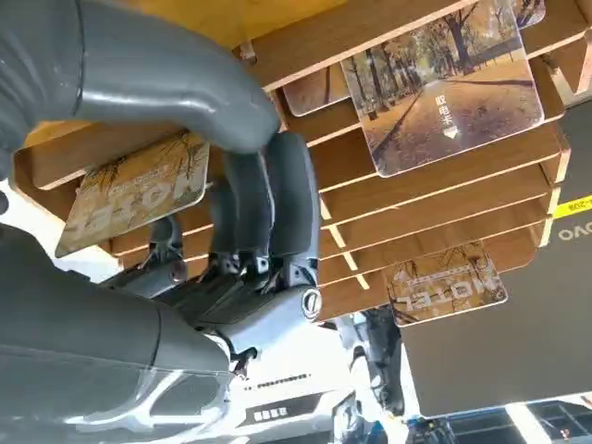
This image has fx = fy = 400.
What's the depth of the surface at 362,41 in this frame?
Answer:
Somewhere near 12.6cm.
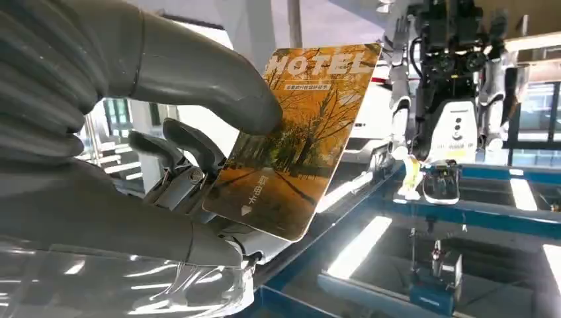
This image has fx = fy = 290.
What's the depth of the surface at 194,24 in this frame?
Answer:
Somewhere near 322.6cm.
